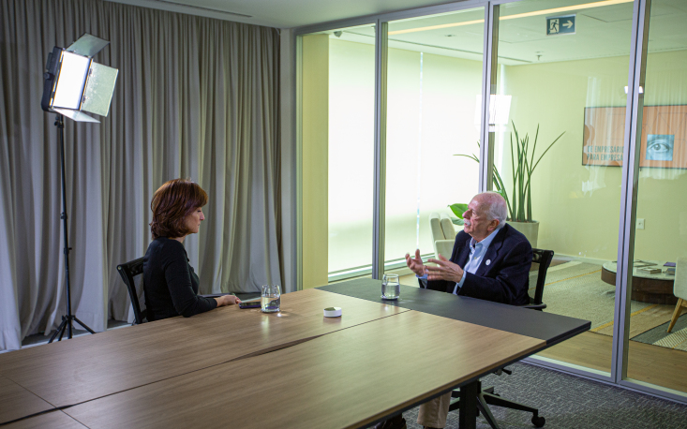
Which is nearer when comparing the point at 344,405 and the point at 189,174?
the point at 344,405

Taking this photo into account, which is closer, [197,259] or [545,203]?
[545,203]

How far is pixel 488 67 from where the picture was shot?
414cm

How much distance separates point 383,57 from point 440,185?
126 centimetres

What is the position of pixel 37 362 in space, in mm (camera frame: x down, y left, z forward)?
(499, 1027, 1893)

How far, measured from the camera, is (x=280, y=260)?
5895mm

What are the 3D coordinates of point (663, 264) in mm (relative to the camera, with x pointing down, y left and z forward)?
(310, -1978, 3486)

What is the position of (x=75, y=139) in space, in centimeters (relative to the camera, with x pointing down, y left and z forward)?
(-60, 212, 445)

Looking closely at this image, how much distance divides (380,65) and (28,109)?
280cm

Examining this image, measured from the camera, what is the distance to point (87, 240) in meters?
4.48

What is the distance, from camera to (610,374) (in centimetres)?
369

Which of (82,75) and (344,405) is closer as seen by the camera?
(344,405)

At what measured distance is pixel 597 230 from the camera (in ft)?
12.3

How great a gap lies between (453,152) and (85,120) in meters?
2.71

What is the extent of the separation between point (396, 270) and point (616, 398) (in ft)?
6.84

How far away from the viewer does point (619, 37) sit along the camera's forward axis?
3.57 meters

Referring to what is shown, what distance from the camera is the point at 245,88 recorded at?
5504 mm

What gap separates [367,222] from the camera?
204 inches

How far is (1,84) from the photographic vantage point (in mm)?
4020

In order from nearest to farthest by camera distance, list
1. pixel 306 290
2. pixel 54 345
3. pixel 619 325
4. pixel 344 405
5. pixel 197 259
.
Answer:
pixel 344 405, pixel 54 345, pixel 306 290, pixel 619 325, pixel 197 259

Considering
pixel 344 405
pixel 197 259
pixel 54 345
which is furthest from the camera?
pixel 197 259

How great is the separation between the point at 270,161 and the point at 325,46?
4.11ft

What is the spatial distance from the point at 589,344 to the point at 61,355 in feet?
10.7
